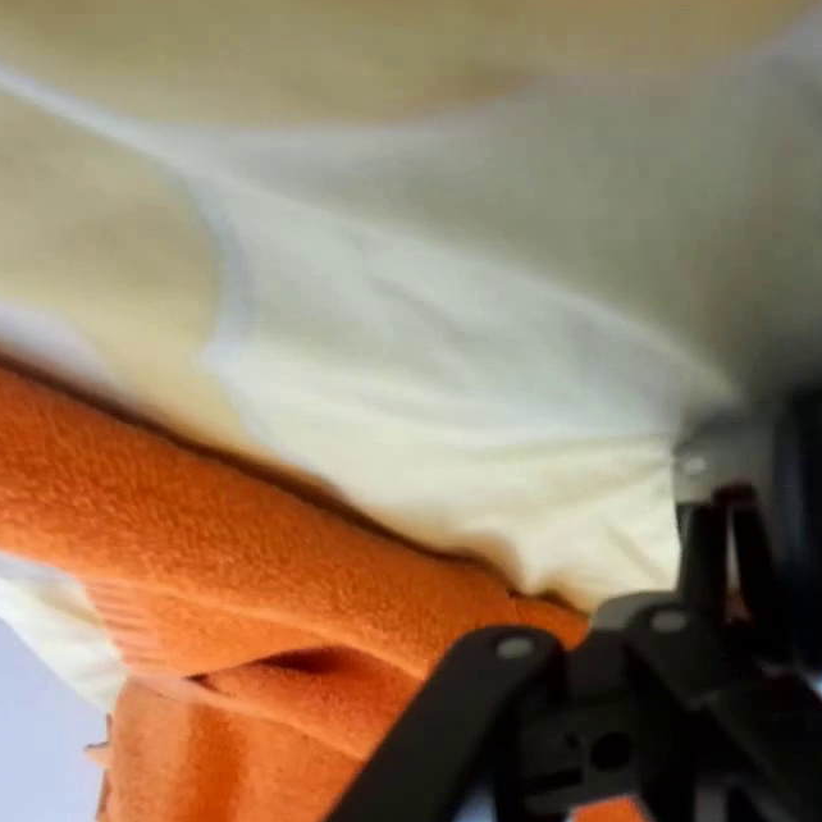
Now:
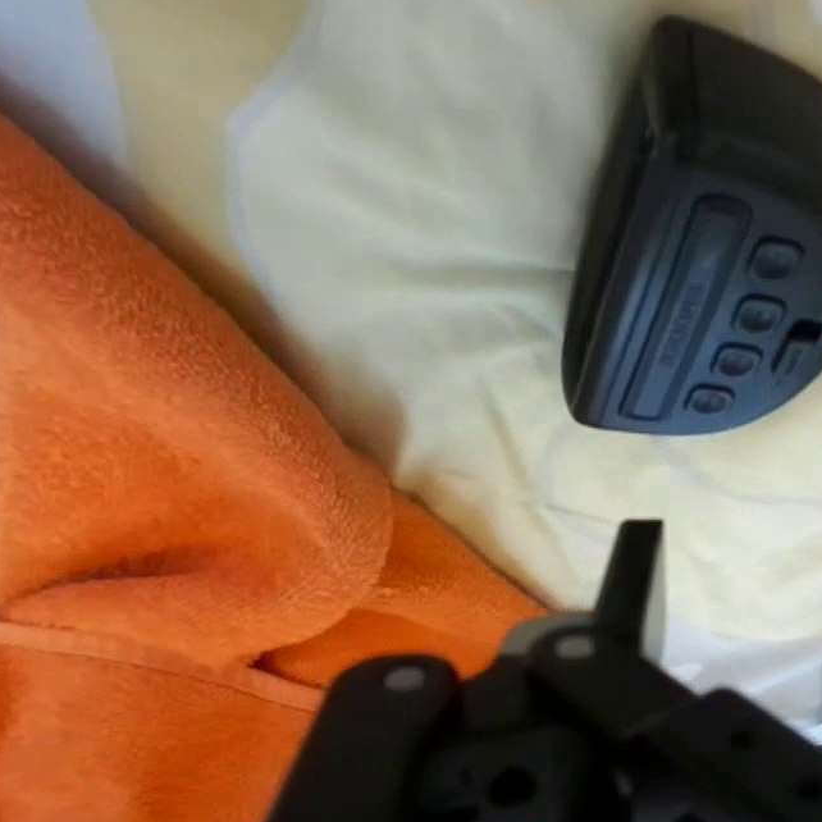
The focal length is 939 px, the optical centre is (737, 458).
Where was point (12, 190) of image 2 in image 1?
[6, 474]
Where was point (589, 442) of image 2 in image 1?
hidden
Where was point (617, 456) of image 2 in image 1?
hidden
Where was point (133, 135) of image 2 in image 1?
[114, 370]
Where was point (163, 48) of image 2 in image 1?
[89, 309]
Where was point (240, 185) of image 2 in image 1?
[249, 404]
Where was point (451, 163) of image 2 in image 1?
[479, 375]
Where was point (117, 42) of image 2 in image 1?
[38, 307]
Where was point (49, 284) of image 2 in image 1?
[86, 553]
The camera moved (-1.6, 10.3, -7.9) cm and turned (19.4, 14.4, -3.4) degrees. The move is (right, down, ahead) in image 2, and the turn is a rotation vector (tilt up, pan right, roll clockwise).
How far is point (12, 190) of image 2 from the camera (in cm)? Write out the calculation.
In image 1: (6, 474)
Lens distortion: small
Without the rotation = (6, 474) rotated by (-19.4, -14.4, 3.4) degrees = (-568, 795)
Parallax in y = 795 - 190 = 605 px
Pixels from centre = 795 - 458 = 337 px
Depth = (focal length * move down - pixels from centre * move ahead) / parallax = (939 * 10.3 - 337 * (-7.9)) / 605 = (9671.7 - (-2662.3)) / 605 = 12334 / 605 = 20.4 cm
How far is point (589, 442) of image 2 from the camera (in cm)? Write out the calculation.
In image 1: hidden, so can't triangulate
Depth: about 28.8 cm
